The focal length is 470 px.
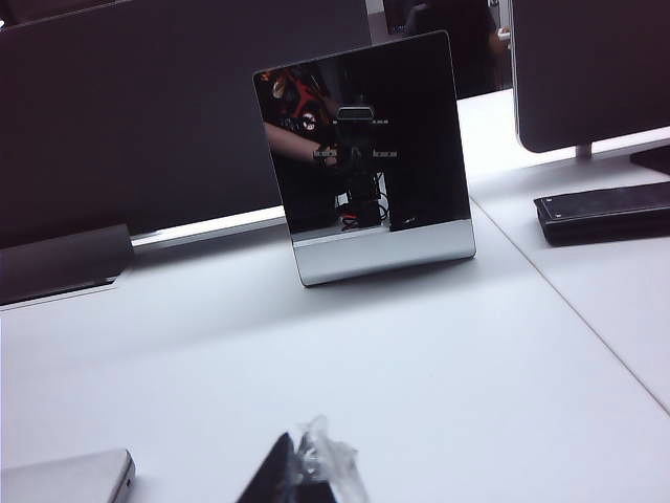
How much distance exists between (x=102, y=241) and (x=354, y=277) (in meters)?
0.44

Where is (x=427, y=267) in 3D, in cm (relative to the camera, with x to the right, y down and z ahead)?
(9.7, 2.0, 53.5)

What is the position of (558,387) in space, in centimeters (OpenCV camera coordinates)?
(15.2, 9.6, 33.5)

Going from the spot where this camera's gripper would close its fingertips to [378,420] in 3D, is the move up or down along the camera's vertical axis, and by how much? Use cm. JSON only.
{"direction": "down", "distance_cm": 8.4}

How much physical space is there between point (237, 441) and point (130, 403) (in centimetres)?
12.4

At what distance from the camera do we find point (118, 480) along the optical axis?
312 mm

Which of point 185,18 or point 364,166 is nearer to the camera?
point 364,166

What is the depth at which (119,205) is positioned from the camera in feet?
2.50

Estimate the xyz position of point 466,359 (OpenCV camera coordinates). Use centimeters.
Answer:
(10.0, 8.7, 37.9)

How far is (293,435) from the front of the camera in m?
0.34

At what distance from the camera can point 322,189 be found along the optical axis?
50.3 cm

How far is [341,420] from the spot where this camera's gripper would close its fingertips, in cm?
26.3

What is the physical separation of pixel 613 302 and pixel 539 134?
41.1 centimetres

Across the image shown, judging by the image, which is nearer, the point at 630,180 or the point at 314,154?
the point at 314,154

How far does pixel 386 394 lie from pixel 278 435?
0.278ft

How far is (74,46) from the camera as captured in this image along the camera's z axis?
66.6cm

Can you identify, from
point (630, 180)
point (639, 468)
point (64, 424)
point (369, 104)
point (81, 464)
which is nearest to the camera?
point (639, 468)

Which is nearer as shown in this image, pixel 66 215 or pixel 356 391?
pixel 356 391

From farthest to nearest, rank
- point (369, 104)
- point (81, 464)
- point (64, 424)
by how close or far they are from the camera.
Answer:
1. point (369, 104)
2. point (64, 424)
3. point (81, 464)

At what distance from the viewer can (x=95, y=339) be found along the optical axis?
532 millimetres

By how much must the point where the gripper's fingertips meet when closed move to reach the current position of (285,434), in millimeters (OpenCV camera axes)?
(-30, 92, 240)

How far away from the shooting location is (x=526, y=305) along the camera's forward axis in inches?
17.01

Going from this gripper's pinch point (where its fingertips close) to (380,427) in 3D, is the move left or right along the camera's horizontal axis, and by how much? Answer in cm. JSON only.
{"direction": "right", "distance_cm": 3.6}

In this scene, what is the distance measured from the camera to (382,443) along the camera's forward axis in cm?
31.8

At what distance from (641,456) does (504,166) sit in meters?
0.61

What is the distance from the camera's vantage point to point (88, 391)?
0.44 meters

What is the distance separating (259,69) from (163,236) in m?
0.31
